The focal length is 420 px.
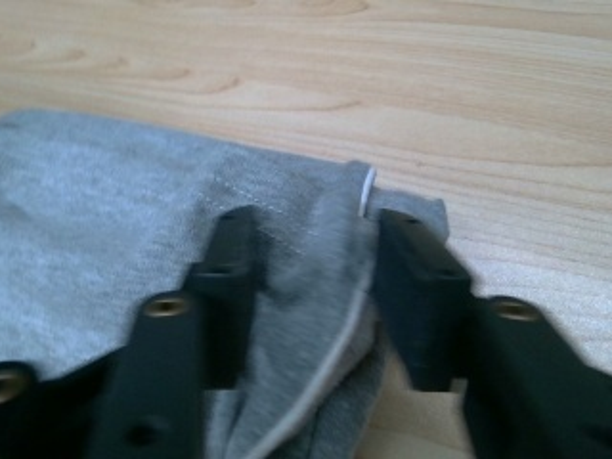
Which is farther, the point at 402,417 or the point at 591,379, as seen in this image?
the point at 402,417

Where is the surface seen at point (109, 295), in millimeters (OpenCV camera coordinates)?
(-62, 21, 127)

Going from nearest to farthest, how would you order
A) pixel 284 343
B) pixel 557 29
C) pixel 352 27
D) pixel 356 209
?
pixel 284 343, pixel 356 209, pixel 557 29, pixel 352 27

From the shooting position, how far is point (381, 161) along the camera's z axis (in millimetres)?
173

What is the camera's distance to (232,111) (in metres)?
0.203

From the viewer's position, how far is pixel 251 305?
8.7 cm

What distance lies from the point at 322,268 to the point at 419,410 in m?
0.058

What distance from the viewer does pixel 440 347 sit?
78 mm

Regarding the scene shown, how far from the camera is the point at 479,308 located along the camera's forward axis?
0.074 m

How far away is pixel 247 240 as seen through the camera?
92 mm

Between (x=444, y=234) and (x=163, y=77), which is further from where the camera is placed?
(x=163, y=77)

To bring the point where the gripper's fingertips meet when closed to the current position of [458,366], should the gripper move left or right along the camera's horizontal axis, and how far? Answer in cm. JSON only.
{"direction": "right", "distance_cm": 2.6}

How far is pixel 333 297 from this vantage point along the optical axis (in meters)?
0.105

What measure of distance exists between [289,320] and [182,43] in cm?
19.6

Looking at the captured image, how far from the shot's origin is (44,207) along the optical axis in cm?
15.8

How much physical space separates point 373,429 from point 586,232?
0.316 feet

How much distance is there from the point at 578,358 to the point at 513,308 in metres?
0.013

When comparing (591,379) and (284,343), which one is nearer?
(591,379)

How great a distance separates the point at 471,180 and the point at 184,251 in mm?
109

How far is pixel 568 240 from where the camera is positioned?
14.4 centimetres

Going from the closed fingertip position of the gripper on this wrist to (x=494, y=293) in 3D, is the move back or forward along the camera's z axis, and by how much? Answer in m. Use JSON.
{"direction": "forward", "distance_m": 0.029}

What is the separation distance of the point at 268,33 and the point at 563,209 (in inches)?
6.48

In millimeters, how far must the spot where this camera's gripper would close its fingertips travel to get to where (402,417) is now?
61

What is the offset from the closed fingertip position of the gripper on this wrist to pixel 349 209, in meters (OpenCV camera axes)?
(0.011, -0.013, 0.017)

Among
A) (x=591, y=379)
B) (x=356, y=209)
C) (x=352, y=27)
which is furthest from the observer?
(x=352, y=27)

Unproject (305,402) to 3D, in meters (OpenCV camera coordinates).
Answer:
(0.000, 0.039, 0.093)

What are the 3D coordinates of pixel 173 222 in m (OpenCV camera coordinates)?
(-0.046, -0.002, 0.141)
